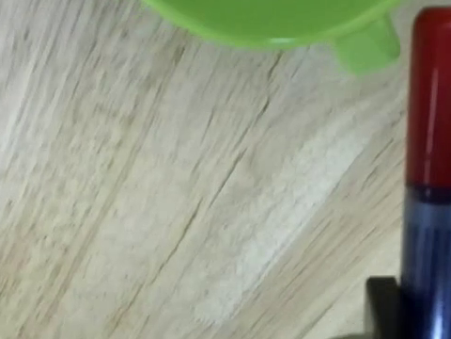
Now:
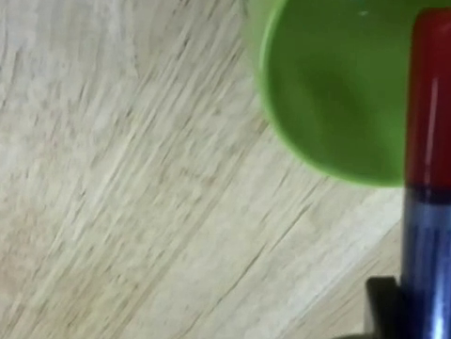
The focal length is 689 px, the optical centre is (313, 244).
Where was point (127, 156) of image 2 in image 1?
[32, 89]
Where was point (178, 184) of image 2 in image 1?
[93, 123]
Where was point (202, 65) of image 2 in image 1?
out of view
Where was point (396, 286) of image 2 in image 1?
on the gripper
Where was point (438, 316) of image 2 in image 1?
moved
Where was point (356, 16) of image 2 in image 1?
out of view
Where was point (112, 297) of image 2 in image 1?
[41, 262]
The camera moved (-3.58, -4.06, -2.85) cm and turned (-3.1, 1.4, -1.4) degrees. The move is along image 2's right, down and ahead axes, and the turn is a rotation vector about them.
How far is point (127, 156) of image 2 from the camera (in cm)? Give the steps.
Match in image 1: (32, 89)
Lens distortion: small
With the camera's turn undone = (32, 89) rotated by (3.1, -1.4, 1.4) degrees = (12, 40)
Parallax in y = 40 - 156 = -116 px
Pixels from centre = 40 - 244 = -204 px
Depth = (focal length * move down - pixels from centre * move ahead) / parallax = (689 * (-4.06) - (-204) * (-2.85)) / (-116) = (-2797.34 - 581.4) / (-116) = -3378.74 / (-116) = 29.1 cm
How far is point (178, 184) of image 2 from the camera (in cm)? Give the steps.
Match in image 1: (93, 123)
Lens distortion: small
With the camera's turn undone = (93, 123) rotated by (3.1, -1.4, 1.4) degrees = (75, 77)
Parallax in y = 77 - 184 = -107 px
Pixels from centre = 77 - 244 = -167 px
Depth = (focal length * move down - pixels from centre * move ahead) / parallax = (689 * (-4.06) - (-167) * (-2.85)) / (-107) = (-2797.34 - 475.95) / (-107) = -3273.29 / (-107) = 30.6 cm
